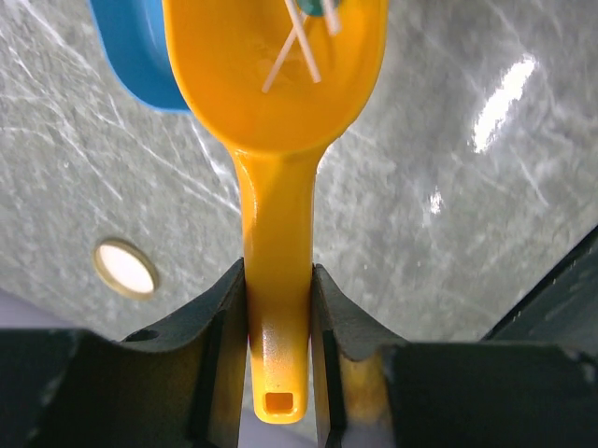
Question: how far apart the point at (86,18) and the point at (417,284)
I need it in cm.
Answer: 32.9 centimetres

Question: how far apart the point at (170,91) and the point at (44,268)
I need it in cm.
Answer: 39.9 centimetres

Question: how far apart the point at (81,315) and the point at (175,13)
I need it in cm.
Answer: 57.7 centimetres

